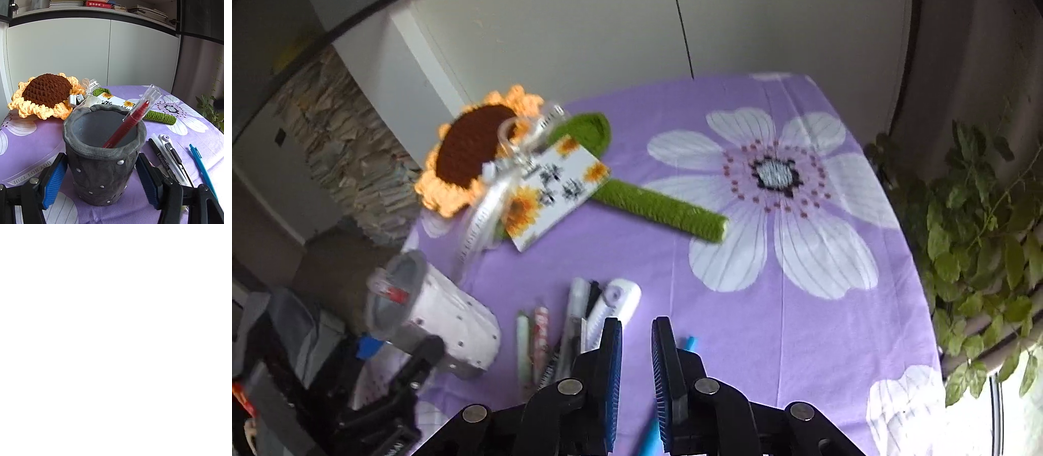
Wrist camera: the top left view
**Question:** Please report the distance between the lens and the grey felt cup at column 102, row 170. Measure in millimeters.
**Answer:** That's 85 mm.

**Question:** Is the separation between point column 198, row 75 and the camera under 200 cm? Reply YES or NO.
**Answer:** YES.

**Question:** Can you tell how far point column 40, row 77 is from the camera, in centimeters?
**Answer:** Around 27.1 cm.

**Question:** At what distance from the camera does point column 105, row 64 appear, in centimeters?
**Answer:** That's 64.6 cm.

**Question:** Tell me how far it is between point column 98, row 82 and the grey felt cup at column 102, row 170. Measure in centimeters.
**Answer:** Close to 63.6 cm.

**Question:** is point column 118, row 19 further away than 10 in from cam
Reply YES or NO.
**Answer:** YES.

